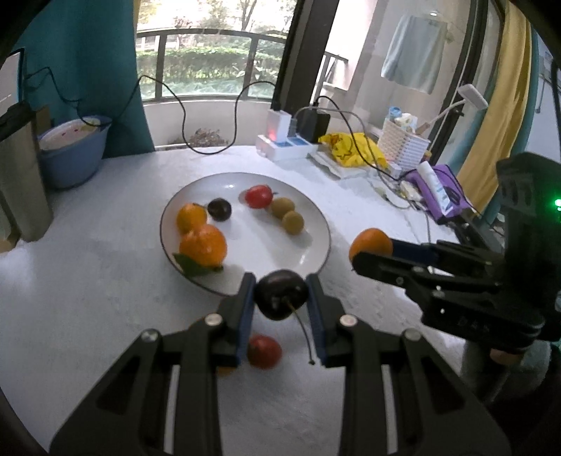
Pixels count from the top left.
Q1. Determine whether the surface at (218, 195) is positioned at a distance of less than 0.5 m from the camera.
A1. Yes

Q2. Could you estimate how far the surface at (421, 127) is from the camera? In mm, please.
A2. Depth: 403 mm.

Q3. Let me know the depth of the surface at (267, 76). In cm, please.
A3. Around 162.3 cm.

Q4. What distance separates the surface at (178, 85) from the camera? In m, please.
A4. I'd say 1.350 m.

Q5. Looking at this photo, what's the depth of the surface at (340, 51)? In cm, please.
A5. Roughly 160.1 cm.

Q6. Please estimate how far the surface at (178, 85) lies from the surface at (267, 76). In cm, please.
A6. Best guess: 80.3 cm.

